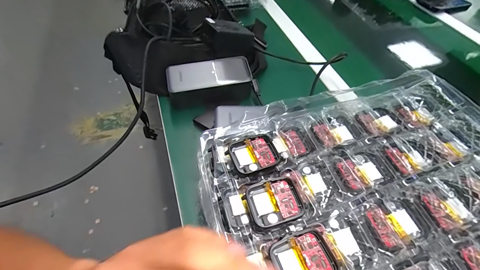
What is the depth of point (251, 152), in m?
0.220
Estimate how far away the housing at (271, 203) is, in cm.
19.7
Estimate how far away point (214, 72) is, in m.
0.364
